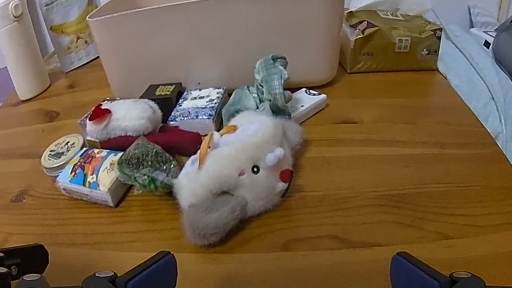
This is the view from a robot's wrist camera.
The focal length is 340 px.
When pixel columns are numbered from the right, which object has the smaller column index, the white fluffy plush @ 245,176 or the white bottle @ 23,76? The white fluffy plush.
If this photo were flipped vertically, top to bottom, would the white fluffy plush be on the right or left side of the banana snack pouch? Right.
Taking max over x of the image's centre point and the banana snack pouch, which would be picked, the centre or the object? The centre.
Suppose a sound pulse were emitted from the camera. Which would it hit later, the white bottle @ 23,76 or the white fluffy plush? The white bottle.
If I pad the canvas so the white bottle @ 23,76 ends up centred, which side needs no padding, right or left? Right.
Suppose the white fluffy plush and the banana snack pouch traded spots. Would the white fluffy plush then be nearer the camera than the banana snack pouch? No.
